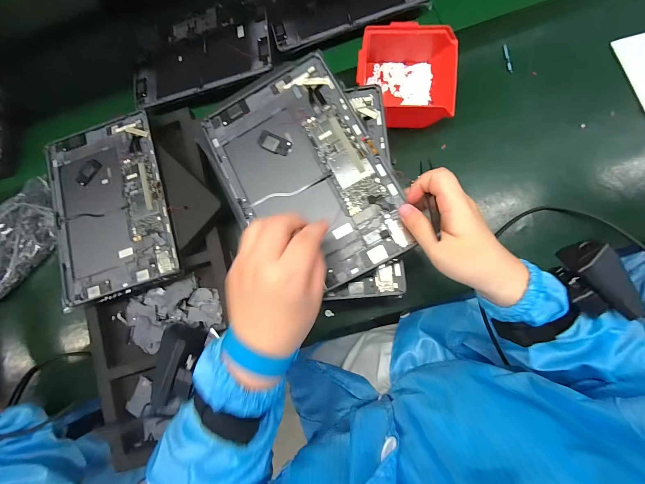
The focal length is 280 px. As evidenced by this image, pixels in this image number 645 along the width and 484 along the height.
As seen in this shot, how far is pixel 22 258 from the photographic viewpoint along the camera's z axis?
0.44m

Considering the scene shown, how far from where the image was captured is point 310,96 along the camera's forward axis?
330mm

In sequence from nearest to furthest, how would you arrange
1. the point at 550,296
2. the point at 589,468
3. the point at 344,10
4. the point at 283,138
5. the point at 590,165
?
the point at 589,468 → the point at 550,296 → the point at 283,138 → the point at 590,165 → the point at 344,10

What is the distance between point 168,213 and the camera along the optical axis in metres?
0.39

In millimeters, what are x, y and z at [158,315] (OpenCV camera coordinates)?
(-233, 104, 401)

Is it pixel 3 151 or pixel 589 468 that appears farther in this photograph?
pixel 3 151

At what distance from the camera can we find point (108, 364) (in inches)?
15.85

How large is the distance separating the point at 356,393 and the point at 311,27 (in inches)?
22.99

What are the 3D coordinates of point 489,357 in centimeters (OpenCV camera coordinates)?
(22.9, 15.8, 38.7)

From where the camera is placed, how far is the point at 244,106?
1.137 feet

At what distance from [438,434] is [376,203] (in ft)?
0.69

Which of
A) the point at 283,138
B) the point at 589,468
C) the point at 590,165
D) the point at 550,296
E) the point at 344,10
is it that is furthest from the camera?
the point at 344,10

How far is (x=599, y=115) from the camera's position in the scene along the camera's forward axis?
0.41 metres

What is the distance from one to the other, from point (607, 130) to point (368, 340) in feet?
1.54

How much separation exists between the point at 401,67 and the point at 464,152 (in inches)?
6.55

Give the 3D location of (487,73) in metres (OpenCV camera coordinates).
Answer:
(0.251, -0.257, 0.429)

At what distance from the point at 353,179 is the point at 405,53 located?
0.912ft

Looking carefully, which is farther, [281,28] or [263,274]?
[281,28]

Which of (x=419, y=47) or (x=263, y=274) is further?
(x=419, y=47)

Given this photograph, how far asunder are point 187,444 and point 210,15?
0.60 m

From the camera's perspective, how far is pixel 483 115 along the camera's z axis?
425 millimetres

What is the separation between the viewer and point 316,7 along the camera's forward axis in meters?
0.47

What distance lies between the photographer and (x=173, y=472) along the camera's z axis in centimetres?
23.2
